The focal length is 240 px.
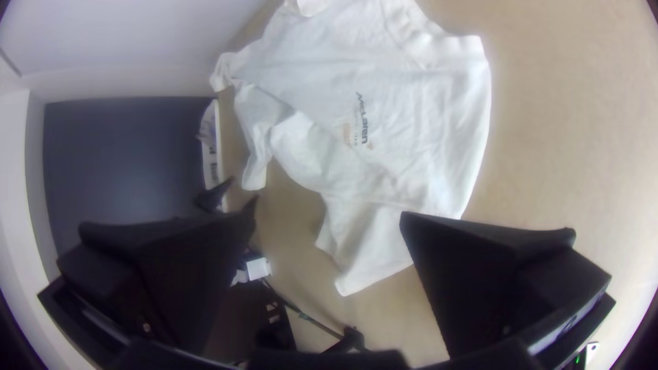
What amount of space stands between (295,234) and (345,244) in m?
0.164

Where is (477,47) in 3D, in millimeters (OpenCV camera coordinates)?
(143, -106, 176)

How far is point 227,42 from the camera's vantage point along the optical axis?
0.853 m

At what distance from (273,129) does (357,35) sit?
20.2 cm

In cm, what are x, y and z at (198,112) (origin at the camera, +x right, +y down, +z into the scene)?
(-97.9, -33.6, 154.2)

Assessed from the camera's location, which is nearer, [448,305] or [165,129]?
[448,305]

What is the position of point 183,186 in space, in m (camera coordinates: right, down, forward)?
(-1.032, 0.205, 1.424)

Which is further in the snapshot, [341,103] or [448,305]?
[341,103]

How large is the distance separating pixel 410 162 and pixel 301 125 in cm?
19.2

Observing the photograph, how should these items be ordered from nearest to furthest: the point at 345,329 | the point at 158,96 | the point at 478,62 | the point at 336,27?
the point at 478,62 < the point at 336,27 < the point at 345,329 < the point at 158,96

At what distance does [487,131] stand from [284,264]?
1.585ft

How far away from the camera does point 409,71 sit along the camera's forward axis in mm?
237

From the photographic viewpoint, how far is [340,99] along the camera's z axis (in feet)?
1.018

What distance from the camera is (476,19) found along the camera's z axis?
17.8cm

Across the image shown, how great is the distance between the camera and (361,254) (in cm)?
27.1

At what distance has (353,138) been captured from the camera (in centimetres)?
28.9

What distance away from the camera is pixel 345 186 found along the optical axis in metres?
0.319

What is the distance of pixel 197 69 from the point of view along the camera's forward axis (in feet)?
3.493

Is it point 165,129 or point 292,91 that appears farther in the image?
point 165,129

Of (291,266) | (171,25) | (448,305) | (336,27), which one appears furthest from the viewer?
(171,25)

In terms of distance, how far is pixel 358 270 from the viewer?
0.888 feet

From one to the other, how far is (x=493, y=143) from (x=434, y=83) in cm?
8.6

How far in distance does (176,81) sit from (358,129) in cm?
137.3
